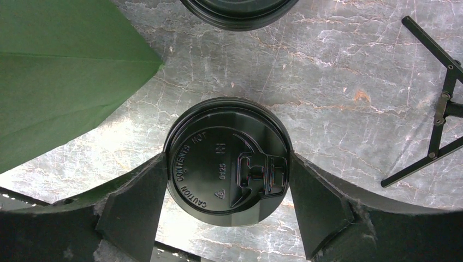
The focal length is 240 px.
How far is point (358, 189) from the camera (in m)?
0.089
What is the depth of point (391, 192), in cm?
29.4
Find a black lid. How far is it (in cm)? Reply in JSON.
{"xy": [227, 147], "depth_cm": 14.3}
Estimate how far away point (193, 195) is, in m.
0.149
